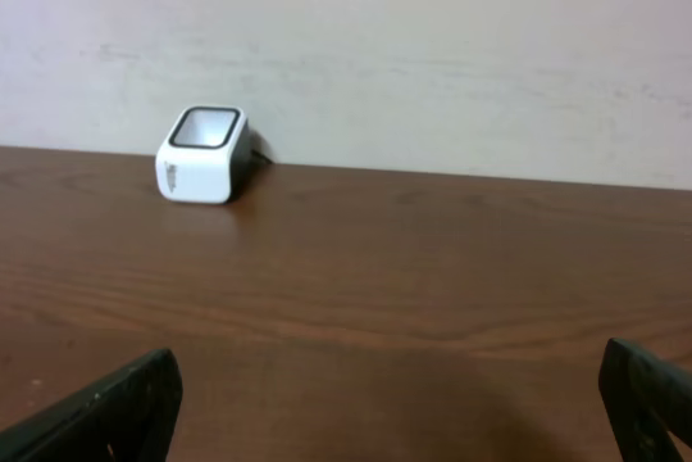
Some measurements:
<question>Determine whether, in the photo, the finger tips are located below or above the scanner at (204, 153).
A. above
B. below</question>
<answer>B</answer>
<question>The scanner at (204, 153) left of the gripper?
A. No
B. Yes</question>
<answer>B</answer>
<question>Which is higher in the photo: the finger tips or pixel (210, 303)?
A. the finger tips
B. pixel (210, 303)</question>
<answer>B</answer>
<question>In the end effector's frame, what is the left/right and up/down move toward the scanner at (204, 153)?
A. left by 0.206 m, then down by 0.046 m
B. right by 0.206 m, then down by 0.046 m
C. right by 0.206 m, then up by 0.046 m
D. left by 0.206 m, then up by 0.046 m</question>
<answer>A</answer>
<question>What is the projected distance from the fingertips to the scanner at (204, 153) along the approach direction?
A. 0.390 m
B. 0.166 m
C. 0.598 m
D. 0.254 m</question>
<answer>A</answer>
